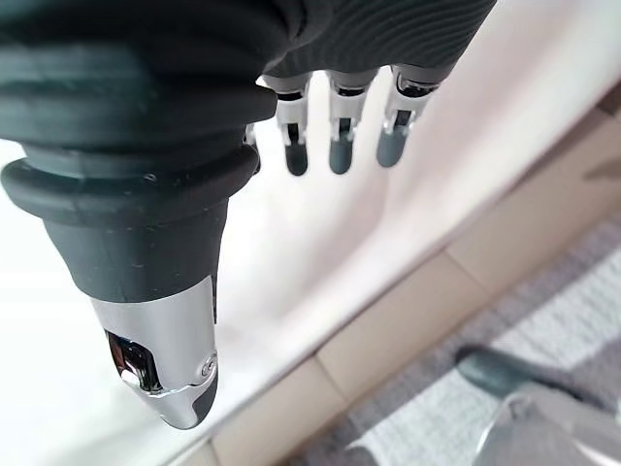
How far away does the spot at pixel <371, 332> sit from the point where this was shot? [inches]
16.5 inches.
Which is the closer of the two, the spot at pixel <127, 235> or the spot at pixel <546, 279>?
The spot at pixel <127, 235>.
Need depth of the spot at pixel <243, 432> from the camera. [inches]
18.7 inches.
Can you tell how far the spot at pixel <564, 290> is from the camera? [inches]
18.9 inches.
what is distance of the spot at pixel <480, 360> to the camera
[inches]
20.2 inches.
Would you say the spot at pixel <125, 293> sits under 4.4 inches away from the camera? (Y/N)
Y.
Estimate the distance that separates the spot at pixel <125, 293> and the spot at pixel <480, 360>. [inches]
23.4 inches.
